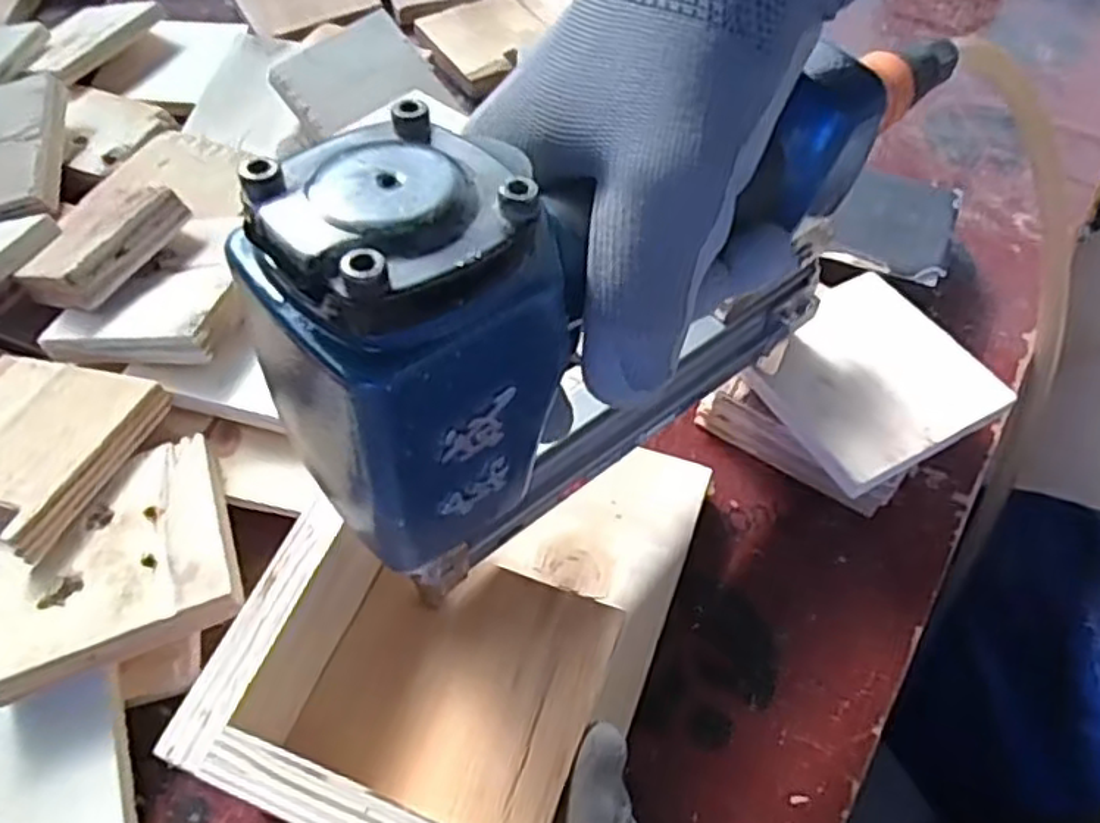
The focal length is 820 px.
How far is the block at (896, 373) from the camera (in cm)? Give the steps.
Edge pixels: (818, 286), (978, 428)
True size ≈ 9.4 cm
Size in pixels = √((978 - 818)² + (428 - 286)²) = 214 px
Distance from the camera = focal length × true size / size in pixels = 820 × 9.4 / 214 = 36.0 cm
